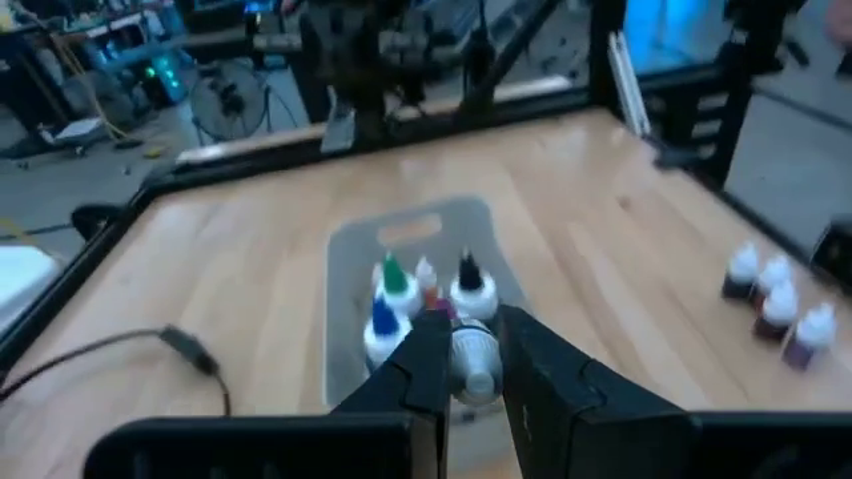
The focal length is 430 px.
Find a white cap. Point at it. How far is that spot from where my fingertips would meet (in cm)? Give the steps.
Where the fingertips would meet: at (469, 319), depth ~ 11.0 cm
White cap: at (743, 265), depth ~ 32.1 cm
Ahead = object depth - fingertip depth = 32.1 - 11.0 = 21.1 cm
Right of the fingertips ~ 22.6 cm
Down from the fingertips ~ -0.3 cm
Straight-line distance = sqrt(ahead**2 + right**2 + down**2) = sqrt(21.1**2 + 22.6**2 + (-0.3)**2) = 30.9 cm
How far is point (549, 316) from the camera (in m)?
0.36
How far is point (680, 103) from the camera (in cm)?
66.7
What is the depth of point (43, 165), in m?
3.35
